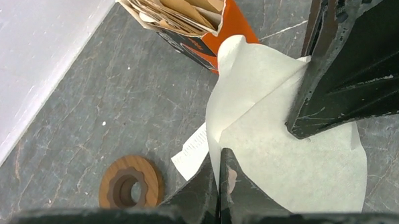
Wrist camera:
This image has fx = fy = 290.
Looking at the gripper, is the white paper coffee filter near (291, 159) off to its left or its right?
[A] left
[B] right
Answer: [B]
